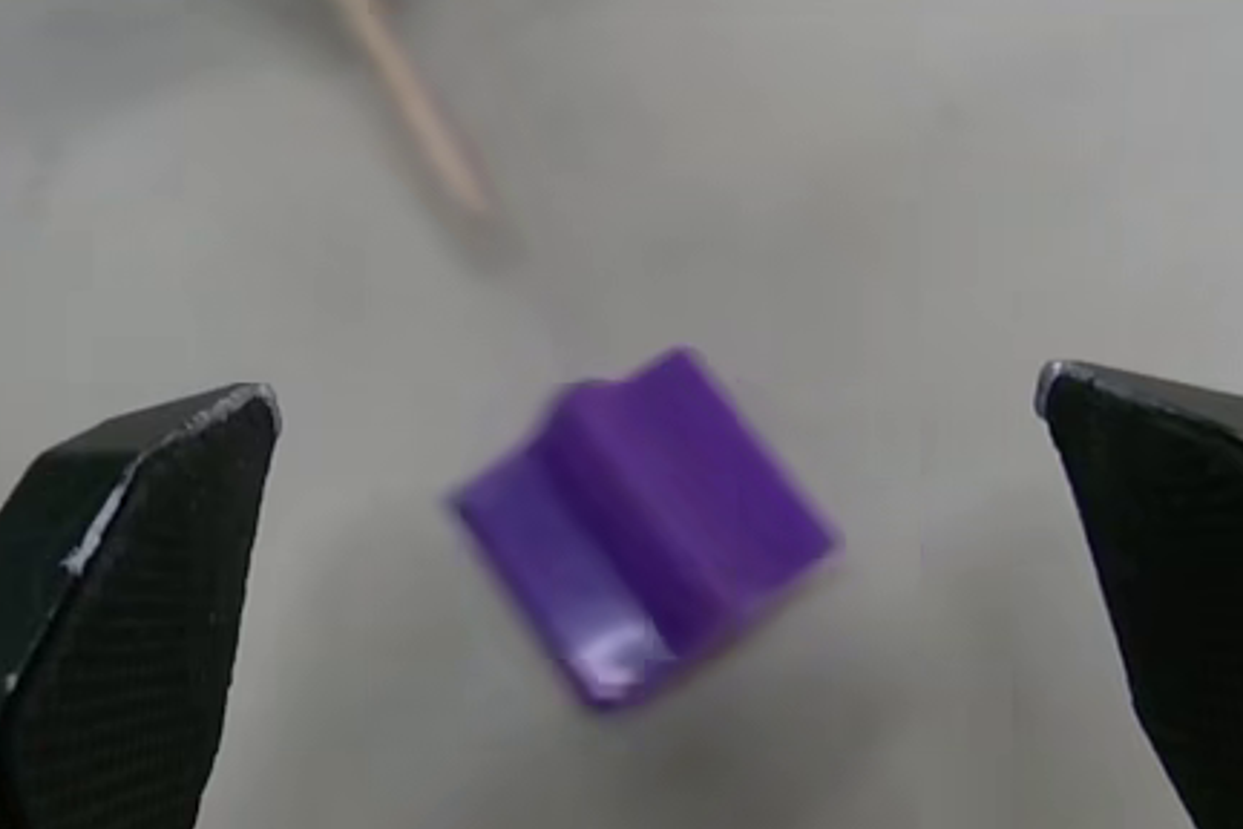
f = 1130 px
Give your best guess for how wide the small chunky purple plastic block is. 1.2 inches
